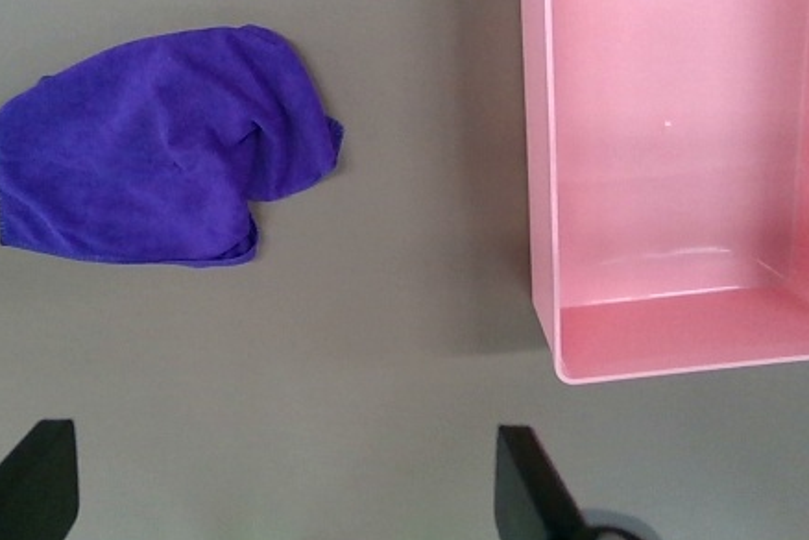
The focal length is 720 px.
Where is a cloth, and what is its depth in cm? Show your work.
Position in the image: (133, 158)
Edges: (162, 36), (172, 261)
Size in the image = sqrt((172 - 162)^2 + (261 - 36)^2) = 225 px
True size: about 18.6 cm
Distance from the camera = focal length * true size / size in the image = 720 * 18.6 / 225 = 59.5 cm
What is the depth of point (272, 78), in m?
0.55
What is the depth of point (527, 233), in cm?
59.5
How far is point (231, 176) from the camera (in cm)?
56.6
